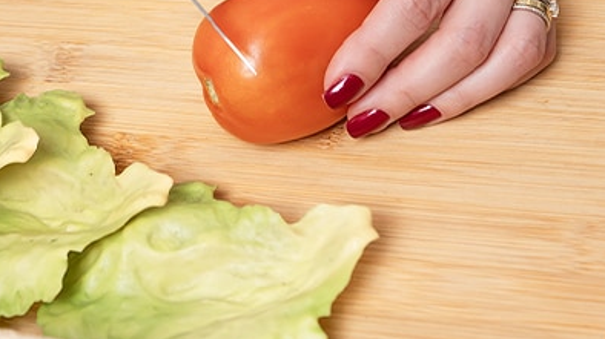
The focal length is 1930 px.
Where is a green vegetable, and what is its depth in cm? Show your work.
Location: (215, 299)
Opposite edges: (37, 312), (341, 290)
Apparent span = sqrt((341 - 37)^2 + (312 - 290)^2) = 305 px
True span: about 10.1 cm
Distance = focal length * true span / apparent span = 1930 * 10.1 / 305 = 63.9 cm
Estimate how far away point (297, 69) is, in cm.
66.6
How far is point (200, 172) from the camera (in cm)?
68.8
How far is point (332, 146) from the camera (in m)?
0.69
